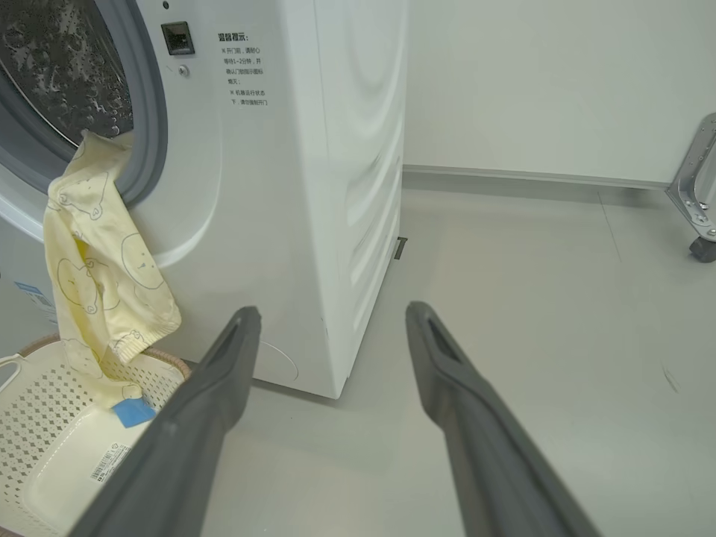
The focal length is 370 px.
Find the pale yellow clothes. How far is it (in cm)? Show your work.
Position in the image: (96, 275)
Edges: (69, 163), (131, 361)
Span in pixels = sqrt((131 - 69)^2 + (361 - 163)^2) = 207 px
Physical span ≈ 25.3 cm
Distance = focal length * physical span / span in pixels = 370 * 25.3 / 207 = 45.2 cm
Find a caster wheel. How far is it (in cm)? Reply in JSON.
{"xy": [707, 247], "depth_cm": 68.5}
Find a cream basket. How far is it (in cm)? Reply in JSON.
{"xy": [7, 432], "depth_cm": 47.5}
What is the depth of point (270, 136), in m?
0.279
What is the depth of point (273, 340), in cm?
46.6
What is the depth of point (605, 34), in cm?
65.9
